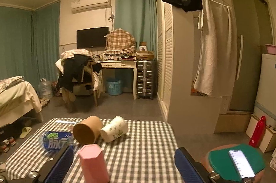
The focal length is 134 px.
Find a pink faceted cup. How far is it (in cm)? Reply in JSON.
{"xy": [93, 168], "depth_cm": 26.1}
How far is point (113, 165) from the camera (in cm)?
35.0
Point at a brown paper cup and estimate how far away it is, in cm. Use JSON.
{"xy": [86, 132], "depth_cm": 47.0}
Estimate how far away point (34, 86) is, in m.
3.100
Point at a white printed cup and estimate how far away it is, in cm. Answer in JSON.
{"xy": [114, 128], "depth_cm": 44.5}
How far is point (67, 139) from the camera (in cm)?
37.6
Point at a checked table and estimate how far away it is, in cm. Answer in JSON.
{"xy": [141, 172], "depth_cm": 32.4}
